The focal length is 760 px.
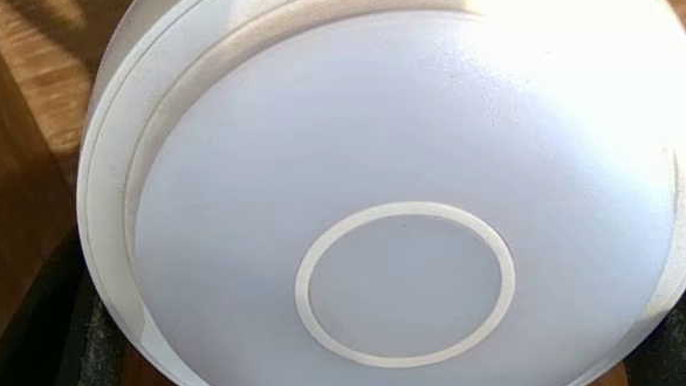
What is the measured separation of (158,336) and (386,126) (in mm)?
42

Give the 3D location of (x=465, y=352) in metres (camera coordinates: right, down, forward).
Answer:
(0.016, 0.021, 0.097)

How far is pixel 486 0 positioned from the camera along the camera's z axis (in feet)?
0.25

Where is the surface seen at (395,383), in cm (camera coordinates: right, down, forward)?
(0.7, 2.5, 10.0)

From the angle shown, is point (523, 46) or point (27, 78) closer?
point (523, 46)

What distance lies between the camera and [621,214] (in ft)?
0.29

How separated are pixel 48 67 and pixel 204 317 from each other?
3.79 inches

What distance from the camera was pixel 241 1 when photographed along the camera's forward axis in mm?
79

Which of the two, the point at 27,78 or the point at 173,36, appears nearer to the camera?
the point at 173,36

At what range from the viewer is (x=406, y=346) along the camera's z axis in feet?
0.31

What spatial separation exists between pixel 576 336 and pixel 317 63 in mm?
49

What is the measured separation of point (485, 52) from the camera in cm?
7.7

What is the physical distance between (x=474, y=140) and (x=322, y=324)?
30 millimetres

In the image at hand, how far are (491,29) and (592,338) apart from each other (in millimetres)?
44

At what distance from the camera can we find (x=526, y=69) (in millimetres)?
78

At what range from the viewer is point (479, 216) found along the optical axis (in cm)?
8.6

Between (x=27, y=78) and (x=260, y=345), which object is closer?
(x=260, y=345)

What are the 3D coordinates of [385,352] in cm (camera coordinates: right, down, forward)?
(0.5, 2.0, 9.6)

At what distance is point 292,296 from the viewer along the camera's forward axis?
0.09 m

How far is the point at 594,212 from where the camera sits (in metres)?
0.09

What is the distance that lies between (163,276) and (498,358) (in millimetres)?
44
